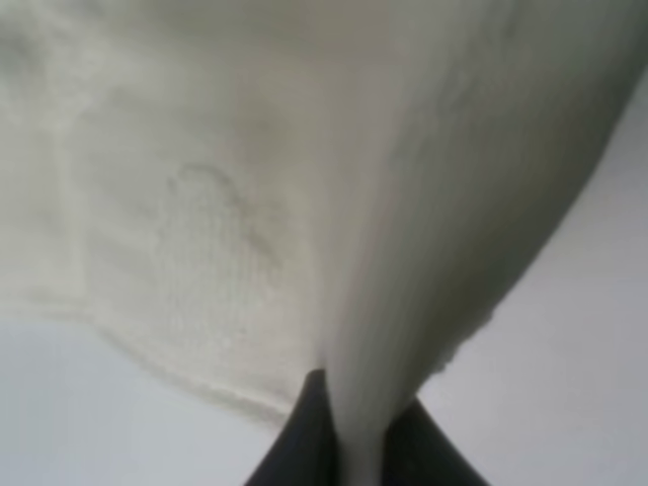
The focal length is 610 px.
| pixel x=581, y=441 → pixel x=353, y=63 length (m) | 0.120 |
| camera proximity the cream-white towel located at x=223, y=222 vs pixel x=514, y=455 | cream-white towel located at x=223, y=222 |
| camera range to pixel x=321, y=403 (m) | 0.104 |
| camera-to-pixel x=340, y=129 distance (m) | 0.127 |
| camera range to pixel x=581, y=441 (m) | 0.170 |
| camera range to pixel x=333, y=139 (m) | 0.129 |
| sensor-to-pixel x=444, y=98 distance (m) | 0.121 |
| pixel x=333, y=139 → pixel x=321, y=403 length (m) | 0.055 |
